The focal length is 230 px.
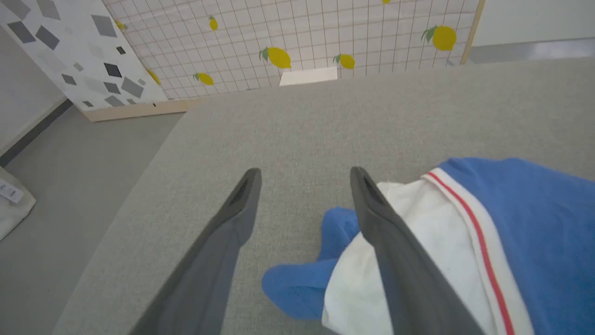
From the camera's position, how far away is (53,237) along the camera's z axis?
756 mm

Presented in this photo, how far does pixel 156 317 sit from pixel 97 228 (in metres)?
0.968

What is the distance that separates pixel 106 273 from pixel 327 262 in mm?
251

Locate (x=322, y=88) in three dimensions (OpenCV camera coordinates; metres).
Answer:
(0.047, -0.124, 0.395)

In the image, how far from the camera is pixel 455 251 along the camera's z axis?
0.153 metres

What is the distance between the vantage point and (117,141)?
107.3 centimetres

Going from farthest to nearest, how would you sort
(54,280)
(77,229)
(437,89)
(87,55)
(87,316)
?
(87,55)
(77,229)
(54,280)
(437,89)
(87,316)

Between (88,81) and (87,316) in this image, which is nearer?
(87,316)

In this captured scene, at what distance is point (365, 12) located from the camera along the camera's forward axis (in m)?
0.737

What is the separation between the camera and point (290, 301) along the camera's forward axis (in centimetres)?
15.4

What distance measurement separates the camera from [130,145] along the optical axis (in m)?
1.030

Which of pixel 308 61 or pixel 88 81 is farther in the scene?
pixel 88 81

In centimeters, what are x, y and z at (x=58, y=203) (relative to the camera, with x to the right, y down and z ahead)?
(-94.5, 17.8, 86.3)

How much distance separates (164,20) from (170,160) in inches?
28.93

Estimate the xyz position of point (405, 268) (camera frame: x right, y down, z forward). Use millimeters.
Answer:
(31, 31, 63)

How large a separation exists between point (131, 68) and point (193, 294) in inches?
47.25

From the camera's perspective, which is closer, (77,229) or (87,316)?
(87,316)

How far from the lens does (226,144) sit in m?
0.334

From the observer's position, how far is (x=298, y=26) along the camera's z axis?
78.8 centimetres

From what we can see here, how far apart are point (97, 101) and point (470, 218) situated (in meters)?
1.514

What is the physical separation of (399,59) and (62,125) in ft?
6.108

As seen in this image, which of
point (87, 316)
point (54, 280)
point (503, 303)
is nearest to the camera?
point (503, 303)

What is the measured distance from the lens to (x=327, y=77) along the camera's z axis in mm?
837
